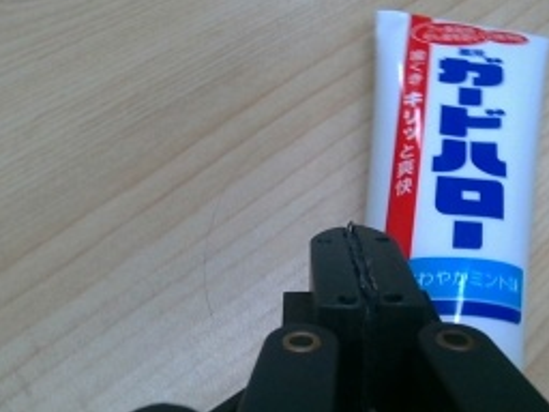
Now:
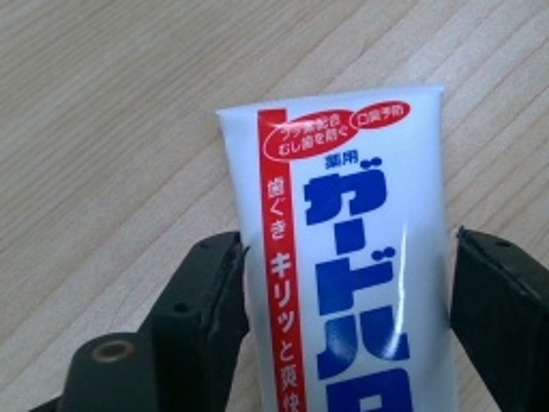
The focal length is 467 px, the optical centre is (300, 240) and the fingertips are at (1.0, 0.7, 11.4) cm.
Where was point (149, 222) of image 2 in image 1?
[271, 107]
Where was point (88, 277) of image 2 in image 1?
[216, 142]
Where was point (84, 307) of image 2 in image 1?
[211, 163]
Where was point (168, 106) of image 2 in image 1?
[295, 29]
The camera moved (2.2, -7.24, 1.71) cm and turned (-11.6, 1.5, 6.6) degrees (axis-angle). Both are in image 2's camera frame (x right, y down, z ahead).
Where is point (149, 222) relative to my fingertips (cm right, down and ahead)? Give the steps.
In image 1: (271, 107)
Lens distortion: small
With the camera's turn undone = (271, 107) rotated by (11.6, -1.5, -6.6) degrees = (234, 2)
Shift in y = 2 - 222 = -220 px
Pixels from centre = 2 - 240 = -238 px
Depth = (focal length × move down - pixels from centre × move ahead) / shift = (467 × (-7.24) - (-238) × 1.71) / (-220) = (-3381.08 - (-406.98)) / (-220) = -2974.1 / (-220) = 13.5 cm
Right of the camera = (x - centre x) × depth / focal length = (149 - 300) × 13.5 / 467 = -4.4 cm
Down from the camera = (y - centre y) × depth / focal length = (222 - 240) × 13.5 / 467 = -0.5 cm
Offset = (right, down, depth) - fingertips = (-4.4, -0.5, 13.5) - (1.0, 0.7, 11.4) = (-5.4, -1.2, 2.1) cm
Between the fingers? no
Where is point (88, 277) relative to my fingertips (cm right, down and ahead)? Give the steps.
In image 1: (216, 142)
Lens distortion: small
With the camera's turn undone = (216, 142) rotated by (11.6, -1.5, -6.6) degrees = (180, 49)
Shift in y = 49 - 277 = -228 px
Pixels from centre = 49 - 240 = -191 px
Depth = (focal length × move down - pixels from centre × move ahead) / shift = (467 × (-7.24) - (-191) × 1.71) / (-228) = (-3381.08 - (-326.61)) / (-228) = -3054.47 / (-228) = 13.4 cm
Right of the camera = (x - centre x) × depth / focal length = (88 - 300) × 13.4 / 467 = -6.1 cm
Down from the camera = (y - centre y) × depth / focal length = (277 - 240) × 13.4 / 467 = 1.1 cm
Offset = (right, down, depth) - fingertips = (-6.1, 1.1, 13.4) - (1.0, 0.7, 11.4) = (-7.1, 0.4, 2.0) cm
Between the fingers? no
